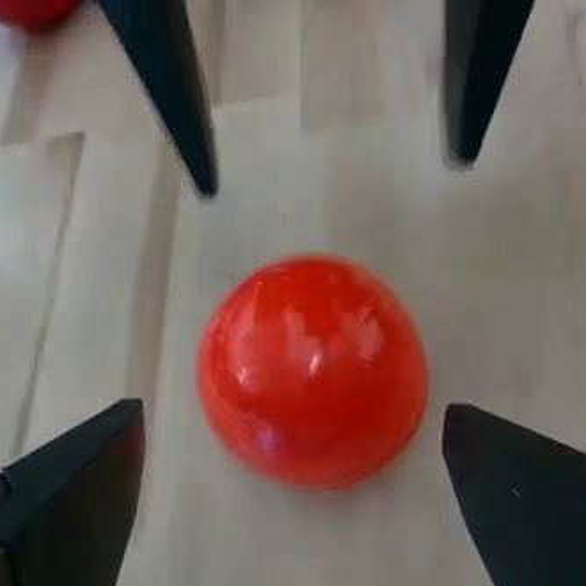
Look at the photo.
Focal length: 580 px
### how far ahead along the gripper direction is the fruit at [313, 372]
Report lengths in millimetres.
13 millimetres.

